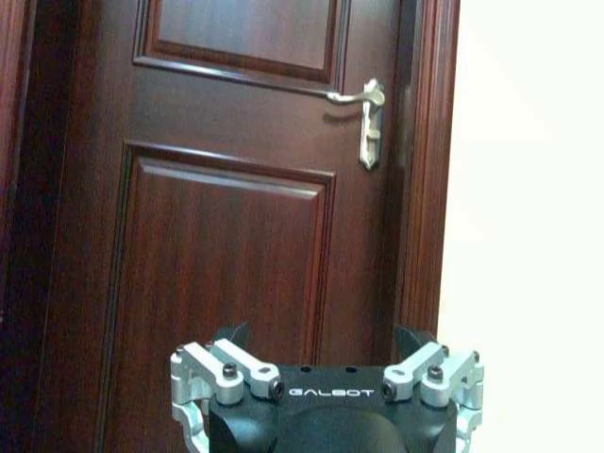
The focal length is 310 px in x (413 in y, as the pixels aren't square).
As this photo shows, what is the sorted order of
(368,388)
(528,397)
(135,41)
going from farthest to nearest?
(135,41)
(528,397)
(368,388)

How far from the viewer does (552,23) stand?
0.591m

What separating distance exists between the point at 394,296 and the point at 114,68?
25.57 inches

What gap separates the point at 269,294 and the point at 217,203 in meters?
0.177

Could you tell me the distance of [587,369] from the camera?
0.570m

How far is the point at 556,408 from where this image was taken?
0.562 meters

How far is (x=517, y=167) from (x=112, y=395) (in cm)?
85.1

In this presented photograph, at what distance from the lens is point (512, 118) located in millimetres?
580

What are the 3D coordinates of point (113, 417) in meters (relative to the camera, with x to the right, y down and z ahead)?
(-0.383, 0.276, 0.608)

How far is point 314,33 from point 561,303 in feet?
2.051

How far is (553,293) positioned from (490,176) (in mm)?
203

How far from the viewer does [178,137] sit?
62.8 cm

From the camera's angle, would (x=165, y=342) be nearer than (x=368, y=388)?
No

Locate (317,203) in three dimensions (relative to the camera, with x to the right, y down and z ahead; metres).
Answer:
(0.023, -0.045, 0.646)

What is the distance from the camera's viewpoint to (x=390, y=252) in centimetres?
59.9

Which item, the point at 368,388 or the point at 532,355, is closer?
the point at 368,388

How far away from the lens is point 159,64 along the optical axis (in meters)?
0.630

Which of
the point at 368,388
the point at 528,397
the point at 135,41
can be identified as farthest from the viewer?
the point at 135,41

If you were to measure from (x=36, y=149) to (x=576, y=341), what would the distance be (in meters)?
1.017

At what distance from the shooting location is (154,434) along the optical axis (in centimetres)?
61.5

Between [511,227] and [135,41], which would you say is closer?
[511,227]

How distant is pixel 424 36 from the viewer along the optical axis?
56.4 centimetres

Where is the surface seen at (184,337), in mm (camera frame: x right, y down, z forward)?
(-247, 160, 622)
